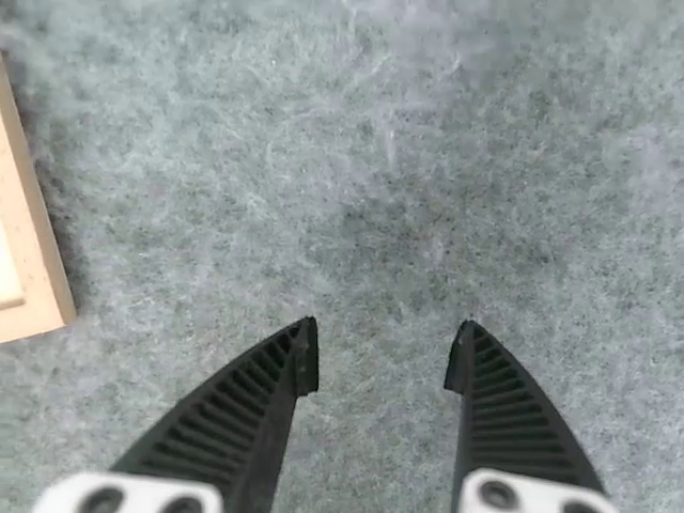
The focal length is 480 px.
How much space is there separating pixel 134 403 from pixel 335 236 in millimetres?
87

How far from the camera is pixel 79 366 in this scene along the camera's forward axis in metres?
0.159

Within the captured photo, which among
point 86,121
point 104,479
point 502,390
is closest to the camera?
point 104,479

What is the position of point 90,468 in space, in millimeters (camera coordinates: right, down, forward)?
(-88, 71, 162)

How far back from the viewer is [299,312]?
0.534 feet

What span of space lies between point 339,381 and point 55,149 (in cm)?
12.0

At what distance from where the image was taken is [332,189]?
0.532ft

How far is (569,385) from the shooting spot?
17.0 cm

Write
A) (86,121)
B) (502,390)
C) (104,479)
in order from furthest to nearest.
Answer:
(86,121) > (502,390) > (104,479)

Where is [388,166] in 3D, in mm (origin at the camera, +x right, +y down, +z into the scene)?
(12, -31, 163)

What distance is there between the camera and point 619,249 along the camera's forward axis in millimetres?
170

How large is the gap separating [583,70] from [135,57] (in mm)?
149

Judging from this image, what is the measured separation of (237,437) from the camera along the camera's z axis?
8.8cm

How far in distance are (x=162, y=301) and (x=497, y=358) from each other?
0.353ft

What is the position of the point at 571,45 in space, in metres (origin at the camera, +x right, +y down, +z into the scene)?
(0.074, -0.072, 0.164)

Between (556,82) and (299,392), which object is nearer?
(299,392)

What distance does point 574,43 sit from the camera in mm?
164

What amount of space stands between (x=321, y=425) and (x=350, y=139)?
3.84 inches

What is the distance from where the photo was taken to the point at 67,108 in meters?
0.155

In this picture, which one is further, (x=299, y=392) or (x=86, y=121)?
(x=86, y=121)

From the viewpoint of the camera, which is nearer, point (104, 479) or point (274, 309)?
point (104, 479)

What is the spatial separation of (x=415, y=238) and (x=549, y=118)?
62mm

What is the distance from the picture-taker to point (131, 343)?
0.160m
